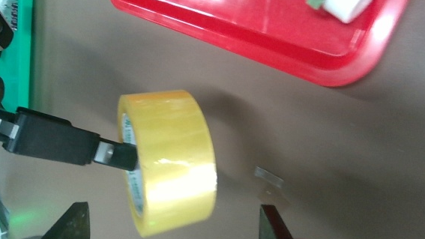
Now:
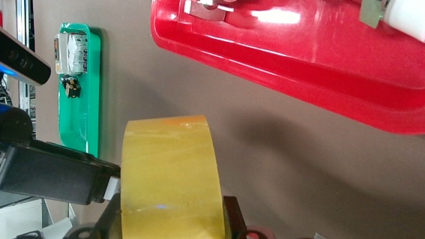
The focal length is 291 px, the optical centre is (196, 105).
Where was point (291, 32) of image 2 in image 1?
[246, 6]
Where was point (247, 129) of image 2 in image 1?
[202, 87]
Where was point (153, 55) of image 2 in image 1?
[103, 16]
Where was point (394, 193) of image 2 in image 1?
[315, 131]
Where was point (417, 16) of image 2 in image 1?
[344, 4]
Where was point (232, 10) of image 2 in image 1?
out of view
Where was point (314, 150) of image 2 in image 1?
[259, 102]
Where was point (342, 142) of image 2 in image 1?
[281, 96]
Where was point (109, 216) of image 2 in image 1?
on the gripper
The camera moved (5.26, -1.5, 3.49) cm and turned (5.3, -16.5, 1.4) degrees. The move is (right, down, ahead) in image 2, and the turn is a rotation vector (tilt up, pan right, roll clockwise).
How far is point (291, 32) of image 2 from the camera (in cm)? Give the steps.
Match in image 1: (246, 6)
Lens distortion: small
Corrected for the turn = (246, 6) rotated by (-5.3, 16.5, -1.4) degrees = (334, 25)
Parallax in x = 334 - 291 = 43 px
Pixels from centre = 334 - 196 = 138 px
Depth = (focal length * move right - pixels from centre * move ahead) / parallax = (291 * 5.26 - 138 * 3.49) / 43 = (1530.66 - 481.62) / 43 = 1049.04 / 43 = 24.4 cm
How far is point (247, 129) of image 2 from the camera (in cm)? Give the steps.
Match in image 1: (202, 87)
Lens distortion: small
Corrected for the turn = (202, 87) rotated by (-5.3, 16.5, -1.4) degrees = (289, 113)
Parallax in x = 289 - 247 = 42 px
Pixels from centre = 289 - 196 = 93 px
Depth = (focal length * move right - pixels from centre * move ahead) / parallax = (291 * 5.26 - 93 * 3.49) / 42 = (1530.66 - 324.57) / 42 = 1206.09 / 42 = 28.7 cm
